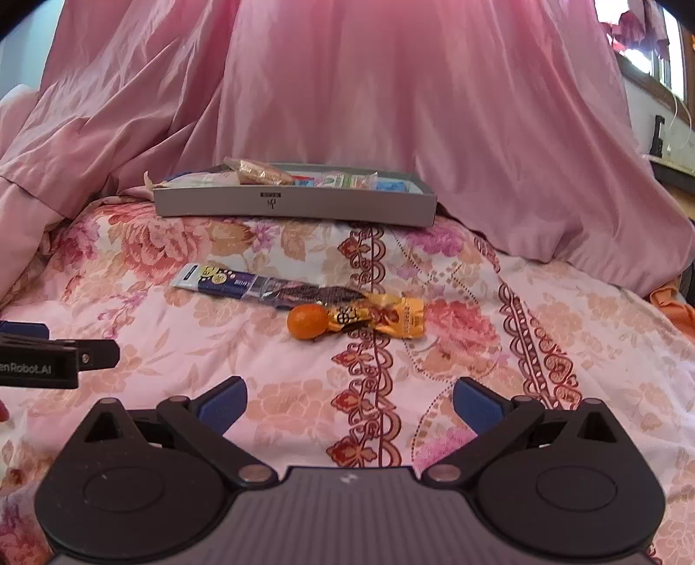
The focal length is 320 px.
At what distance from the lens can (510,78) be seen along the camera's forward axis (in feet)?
1.303

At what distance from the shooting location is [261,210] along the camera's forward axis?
0.334m

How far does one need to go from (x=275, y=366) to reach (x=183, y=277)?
0.165 m

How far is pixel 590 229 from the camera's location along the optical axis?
0.458 m

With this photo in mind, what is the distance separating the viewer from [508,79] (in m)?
0.403

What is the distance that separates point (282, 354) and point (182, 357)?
0.088m

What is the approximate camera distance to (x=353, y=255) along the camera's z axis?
13.50 inches

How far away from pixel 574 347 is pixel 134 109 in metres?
0.801

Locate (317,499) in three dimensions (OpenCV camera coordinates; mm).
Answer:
(-6, 35, 50)

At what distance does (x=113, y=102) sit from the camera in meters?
0.399

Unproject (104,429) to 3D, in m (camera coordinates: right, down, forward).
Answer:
(-0.067, 0.034, 0.063)

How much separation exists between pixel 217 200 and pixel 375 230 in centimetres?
18.2

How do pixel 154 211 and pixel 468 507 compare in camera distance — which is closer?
pixel 468 507

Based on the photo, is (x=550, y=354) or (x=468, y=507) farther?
(x=550, y=354)

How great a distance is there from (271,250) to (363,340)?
0.148 m

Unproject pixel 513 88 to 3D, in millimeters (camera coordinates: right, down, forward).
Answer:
(277, -363, 406)

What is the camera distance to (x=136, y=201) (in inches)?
16.40

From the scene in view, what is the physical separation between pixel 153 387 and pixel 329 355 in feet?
0.486

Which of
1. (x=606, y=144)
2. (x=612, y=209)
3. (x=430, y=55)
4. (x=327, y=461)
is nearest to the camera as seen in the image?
(x=327, y=461)

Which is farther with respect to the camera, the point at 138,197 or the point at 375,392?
the point at 138,197

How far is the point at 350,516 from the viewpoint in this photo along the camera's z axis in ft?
0.149

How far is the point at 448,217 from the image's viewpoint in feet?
1.330

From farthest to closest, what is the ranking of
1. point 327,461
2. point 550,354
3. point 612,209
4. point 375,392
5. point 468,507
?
point 612,209 > point 550,354 > point 375,392 > point 327,461 > point 468,507
